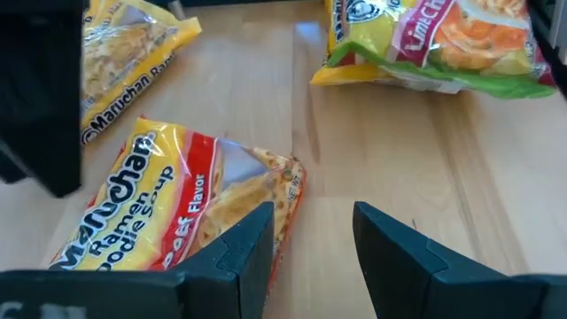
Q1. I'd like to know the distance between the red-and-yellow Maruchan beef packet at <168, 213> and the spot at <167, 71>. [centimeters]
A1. 13.3cm

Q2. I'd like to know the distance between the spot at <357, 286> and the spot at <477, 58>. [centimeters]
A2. 13.3cm

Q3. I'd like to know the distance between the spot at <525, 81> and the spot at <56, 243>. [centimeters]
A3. 27.7cm

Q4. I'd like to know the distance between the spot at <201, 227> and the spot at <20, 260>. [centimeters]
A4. 11.0cm

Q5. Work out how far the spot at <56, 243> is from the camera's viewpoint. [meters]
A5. 0.164m

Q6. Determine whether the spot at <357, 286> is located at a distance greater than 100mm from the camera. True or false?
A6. true

